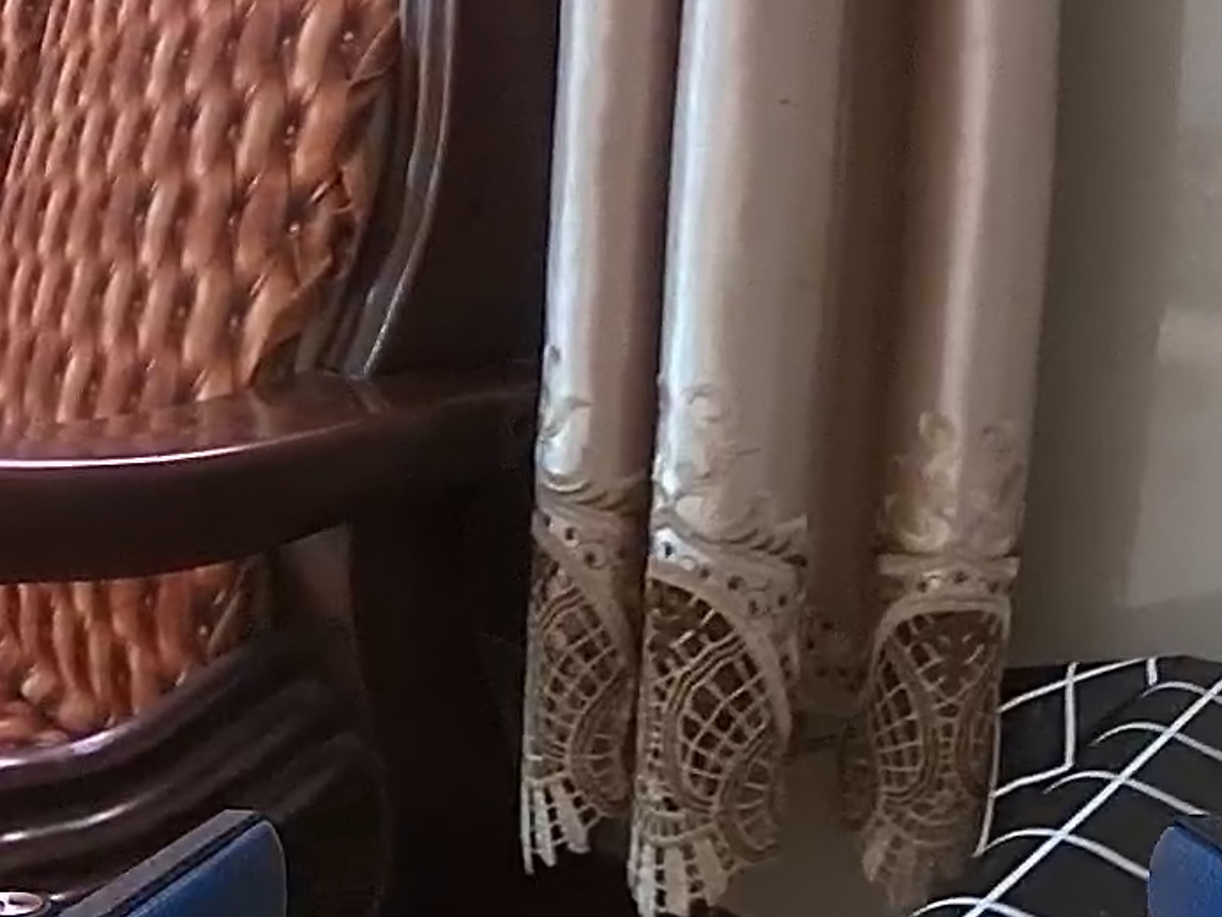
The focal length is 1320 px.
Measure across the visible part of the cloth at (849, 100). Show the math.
Physical size ≈ 20.1 cm
Edge pixels: (561, 90), (1053, 108)
Size in pixels = √((1053 − 561)² + (108 − 90)²) = 492 px
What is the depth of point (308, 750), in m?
0.616
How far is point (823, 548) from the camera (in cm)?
56.3
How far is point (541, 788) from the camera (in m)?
0.573
